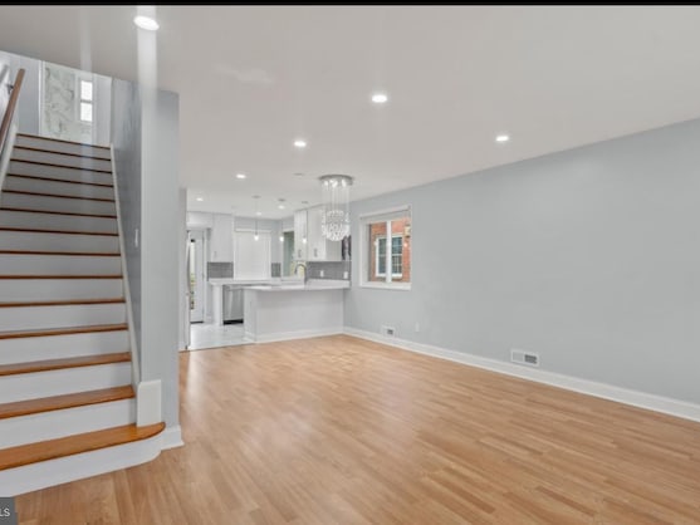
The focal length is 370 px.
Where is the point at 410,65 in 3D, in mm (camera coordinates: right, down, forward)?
(366, -1209, 2305)

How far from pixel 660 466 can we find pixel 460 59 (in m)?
2.84

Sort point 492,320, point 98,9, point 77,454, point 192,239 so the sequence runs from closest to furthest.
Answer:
1. point 98,9
2. point 77,454
3. point 492,320
4. point 192,239

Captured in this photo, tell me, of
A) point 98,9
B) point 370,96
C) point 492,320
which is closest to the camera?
point 98,9

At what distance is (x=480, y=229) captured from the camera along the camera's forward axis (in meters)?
4.83

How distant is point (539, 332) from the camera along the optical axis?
421cm

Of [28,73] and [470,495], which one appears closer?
[470,495]

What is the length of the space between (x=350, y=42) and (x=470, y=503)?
2583mm

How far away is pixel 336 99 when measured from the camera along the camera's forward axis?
2781 mm

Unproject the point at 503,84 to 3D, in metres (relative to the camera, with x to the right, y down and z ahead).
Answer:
(1.04, -1.21, 2.59)

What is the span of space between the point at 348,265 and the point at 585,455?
491 centimetres

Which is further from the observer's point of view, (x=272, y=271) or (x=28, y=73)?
(x=272, y=271)

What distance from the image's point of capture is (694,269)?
10.6 ft

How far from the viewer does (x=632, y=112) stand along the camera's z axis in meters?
3.08

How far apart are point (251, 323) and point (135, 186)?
374 centimetres

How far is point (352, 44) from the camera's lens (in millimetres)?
2071

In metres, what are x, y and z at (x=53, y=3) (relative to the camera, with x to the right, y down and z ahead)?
(-1.41, -1.23, 1.69)

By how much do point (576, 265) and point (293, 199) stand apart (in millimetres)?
4617

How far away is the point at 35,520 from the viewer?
1.73 meters

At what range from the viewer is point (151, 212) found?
8.13ft

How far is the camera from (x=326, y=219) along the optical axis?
5.15m

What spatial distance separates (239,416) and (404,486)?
156 cm

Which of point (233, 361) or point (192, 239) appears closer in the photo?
point (233, 361)
